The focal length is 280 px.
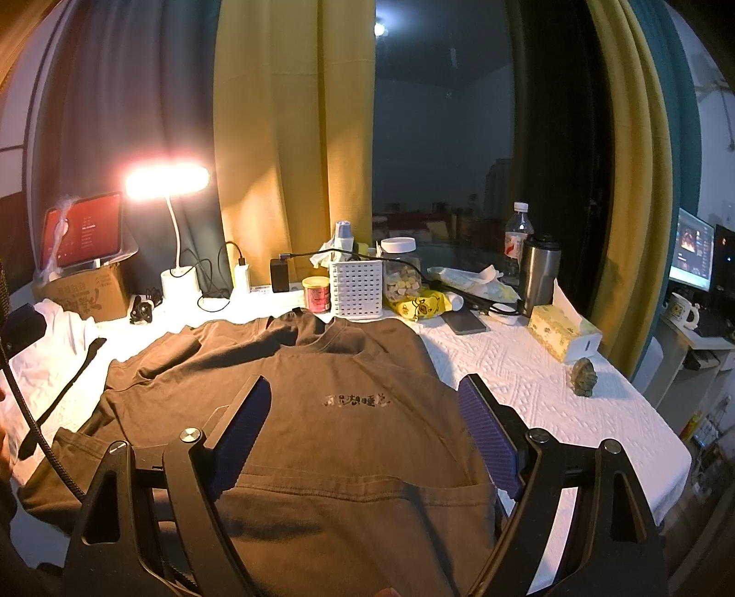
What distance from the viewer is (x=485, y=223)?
2.530ft

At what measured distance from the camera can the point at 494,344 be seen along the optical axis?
44.2cm

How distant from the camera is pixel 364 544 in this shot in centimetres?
16.3

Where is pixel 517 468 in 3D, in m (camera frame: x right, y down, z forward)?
(0.042, 0.047, 0.060)

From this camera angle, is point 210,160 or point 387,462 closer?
point 387,462

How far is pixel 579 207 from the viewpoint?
70.3 centimetres

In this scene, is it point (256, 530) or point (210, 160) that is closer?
point (256, 530)

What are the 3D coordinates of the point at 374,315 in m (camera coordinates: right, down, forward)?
(0.019, 0.029, 0.536)

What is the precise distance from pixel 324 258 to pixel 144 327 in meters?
0.41

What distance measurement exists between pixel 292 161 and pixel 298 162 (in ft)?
0.05

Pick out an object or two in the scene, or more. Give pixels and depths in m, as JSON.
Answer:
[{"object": "white basket", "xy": [358, 288], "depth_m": 0.512}]

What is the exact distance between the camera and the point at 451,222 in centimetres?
85.1

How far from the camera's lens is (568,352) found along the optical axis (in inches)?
14.26

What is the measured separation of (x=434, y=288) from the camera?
0.55 meters

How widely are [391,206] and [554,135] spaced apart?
0.65 m

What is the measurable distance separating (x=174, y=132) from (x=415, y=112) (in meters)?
0.63

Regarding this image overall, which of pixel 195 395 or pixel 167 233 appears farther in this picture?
pixel 167 233

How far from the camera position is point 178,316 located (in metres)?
0.52
